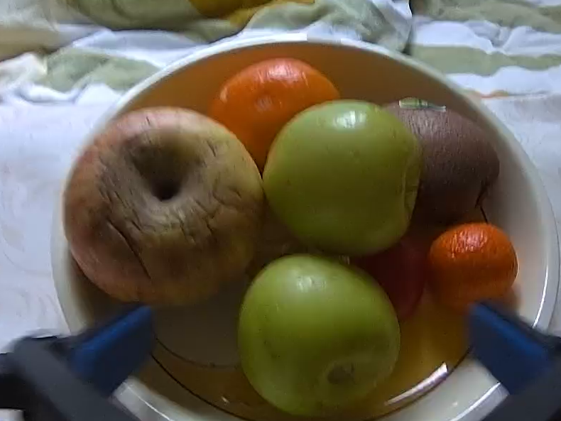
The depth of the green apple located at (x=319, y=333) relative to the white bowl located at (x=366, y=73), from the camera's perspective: closer.
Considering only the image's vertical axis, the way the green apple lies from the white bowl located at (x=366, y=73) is down.
